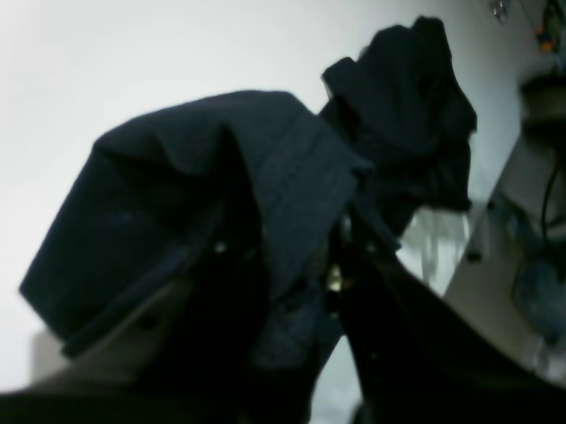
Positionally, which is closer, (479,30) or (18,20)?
(18,20)

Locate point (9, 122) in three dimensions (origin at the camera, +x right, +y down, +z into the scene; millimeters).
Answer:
(-156, -51, 198)

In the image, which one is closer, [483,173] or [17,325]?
[17,325]

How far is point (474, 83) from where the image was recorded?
0.487 metres

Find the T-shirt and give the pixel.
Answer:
[201, 176]

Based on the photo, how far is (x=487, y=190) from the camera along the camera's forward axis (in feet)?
1.535

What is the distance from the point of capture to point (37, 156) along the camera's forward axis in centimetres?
20.3

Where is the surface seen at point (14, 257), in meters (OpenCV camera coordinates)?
(-0.151, 0.026, 0.194)

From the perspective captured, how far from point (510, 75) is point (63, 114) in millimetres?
669

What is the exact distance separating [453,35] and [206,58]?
404 mm

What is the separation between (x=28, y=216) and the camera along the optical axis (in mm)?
199

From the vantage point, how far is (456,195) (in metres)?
0.398

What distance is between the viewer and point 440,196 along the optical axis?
38.8 centimetres

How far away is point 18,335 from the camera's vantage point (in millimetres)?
189

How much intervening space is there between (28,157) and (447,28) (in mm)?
527

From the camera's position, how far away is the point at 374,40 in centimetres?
37.6

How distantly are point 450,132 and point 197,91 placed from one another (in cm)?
31.9

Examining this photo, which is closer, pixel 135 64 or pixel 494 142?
pixel 135 64
